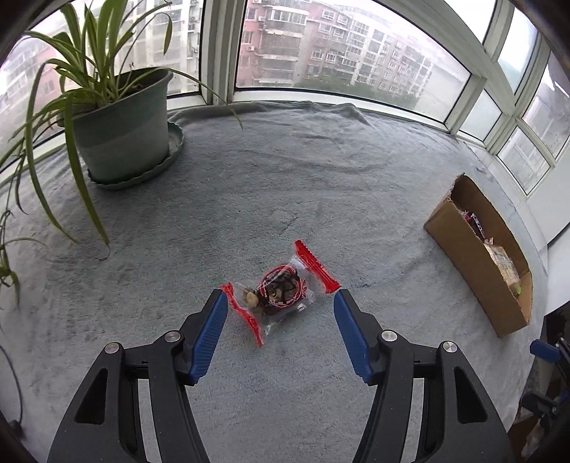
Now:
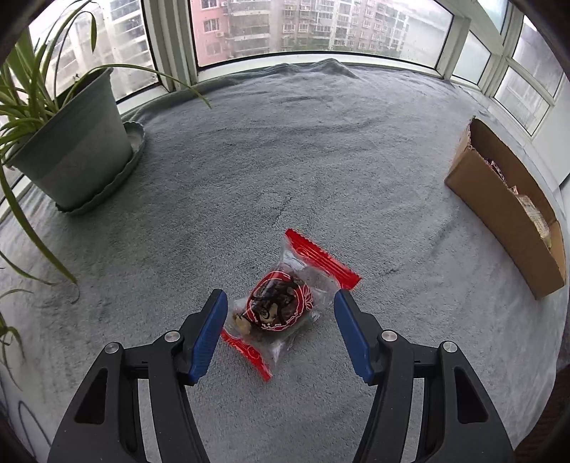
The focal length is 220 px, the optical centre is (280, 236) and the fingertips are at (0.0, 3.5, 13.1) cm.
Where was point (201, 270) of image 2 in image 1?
[220, 257]
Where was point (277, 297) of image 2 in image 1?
[283, 283]
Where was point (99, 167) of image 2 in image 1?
[144, 156]
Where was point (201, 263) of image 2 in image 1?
[220, 252]
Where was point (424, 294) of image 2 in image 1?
[390, 308]
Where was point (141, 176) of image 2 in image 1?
[176, 172]
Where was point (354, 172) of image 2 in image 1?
[348, 207]
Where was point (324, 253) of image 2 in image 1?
[318, 263]
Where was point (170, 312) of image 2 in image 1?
[188, 284]
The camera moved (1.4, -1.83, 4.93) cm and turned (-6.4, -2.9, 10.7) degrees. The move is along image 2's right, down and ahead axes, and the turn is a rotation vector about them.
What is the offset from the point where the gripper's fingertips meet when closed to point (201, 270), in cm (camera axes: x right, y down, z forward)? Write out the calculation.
Same point in image 1: (220, 257)
Lens distortion: small
Corrected for the turn = (220, 257) rotated by (6.4, 2.9, -10.7) degrees = (235, 242)
Disparity in x = 235 - 201 = 34 px
Pixels from centre = 235 - 280 = -45 px
Depth = (focal length * move right - pixels from centre * move ahead) / disparity = (220 * 1.4 - (-45) * 4.93) / 34 = (308 - (-221.85)) / 34 = 529.85 / 34 = 15.6 cm
Right of the camera ≈ -5.9 cm
Down from the camera ≈ 2.5 cm
From the fingertips = (right, down, depth) - fingertips = (-5.9, 2.5, 15.6) - (0.0, 3.5, 13.1) = (-5.9, -1.0, 2.5) cm
Between the fingers? no
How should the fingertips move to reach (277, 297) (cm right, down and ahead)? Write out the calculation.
Same point in image 1: (283, 283)
Lens distortion: small
Corrected for the turn = (283, 283) rotated by (6.4, 2.9, -10.7) degrees = (300, 256)
Disparity in y = 256 - 297 = -41 px
Pixels from centre = 256 - 236 = 20 px
Depth = (focal length * move down - pixels from centre * move ahead) / disparity = (220 * (-1.83) - 20 * 4.93) / (-41) = (-402.6 - 98.6) / (-41) = -501.2 / (-41) = 12.2 cm
Right of the camera = (x - centre x) * depth / focal length = (277 - 280) * 12.2 / 220 = -0.2 cm
Down from the camera = (y - centre y) * depth / focal length = (297 - 236) * 12.2 / 220 = 3.4 cm
From the fingertips = (right, down, depth) - fingertips = (-0.2, 3.4, 12.2) - (0.0, 3.5, 13.1) = (-0.2, -0.1, -0.9) cm
Between the fingers? yes
